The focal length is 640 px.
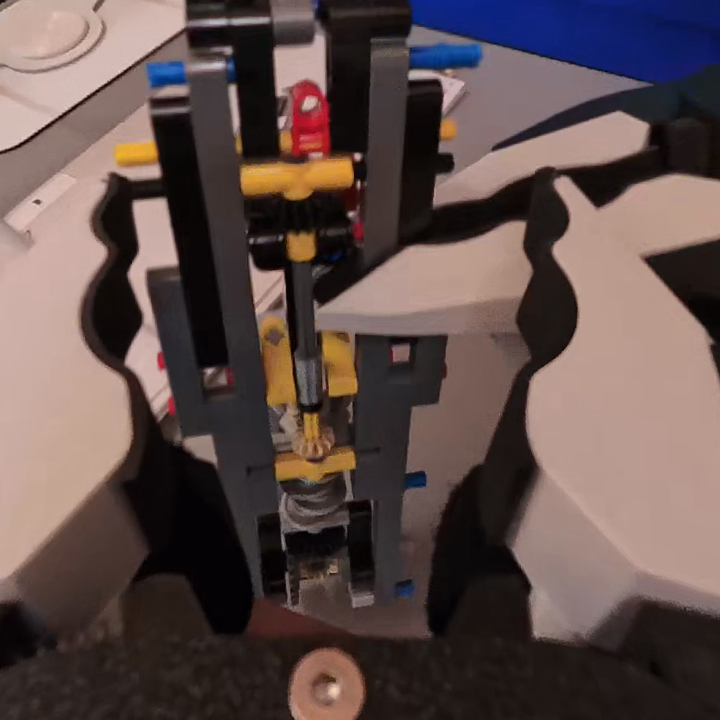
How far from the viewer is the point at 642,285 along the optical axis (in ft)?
0.334

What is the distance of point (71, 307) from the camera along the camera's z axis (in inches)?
3.69

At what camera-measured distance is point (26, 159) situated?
0.421 meters

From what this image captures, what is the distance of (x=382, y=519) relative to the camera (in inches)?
8.32

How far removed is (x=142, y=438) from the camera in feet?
0.252

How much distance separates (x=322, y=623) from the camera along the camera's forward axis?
278 millimetres

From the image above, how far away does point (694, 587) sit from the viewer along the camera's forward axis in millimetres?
67

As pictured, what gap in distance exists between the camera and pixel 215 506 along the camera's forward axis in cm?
30.1

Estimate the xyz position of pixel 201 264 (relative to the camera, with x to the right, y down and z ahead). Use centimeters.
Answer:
(-3.5, -2.2, 13.5)

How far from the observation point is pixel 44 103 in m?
0.443

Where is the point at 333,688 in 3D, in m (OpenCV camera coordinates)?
(-0.002, 0.026, 0.058)

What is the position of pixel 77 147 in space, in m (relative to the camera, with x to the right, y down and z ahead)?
(-0.200, -0.152, 0.423)
